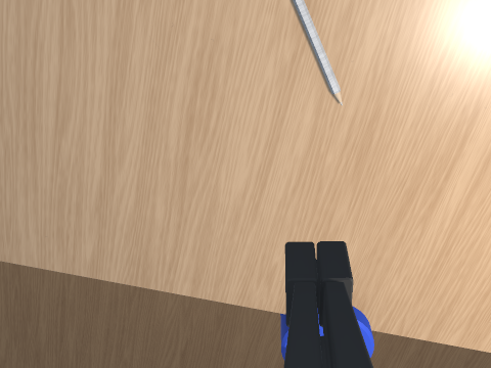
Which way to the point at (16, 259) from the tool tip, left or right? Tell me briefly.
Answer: From what I can see, left.
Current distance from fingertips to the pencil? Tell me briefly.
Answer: approx 229 millimeters
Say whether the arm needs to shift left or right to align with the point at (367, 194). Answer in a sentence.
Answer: That's right.
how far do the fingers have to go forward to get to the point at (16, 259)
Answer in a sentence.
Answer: It's 228 millimeters.
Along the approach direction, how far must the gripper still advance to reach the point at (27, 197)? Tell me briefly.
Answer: 230 millimeters along the approach axis.
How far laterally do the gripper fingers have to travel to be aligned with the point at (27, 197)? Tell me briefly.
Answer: 224 millimeters to the left or so.
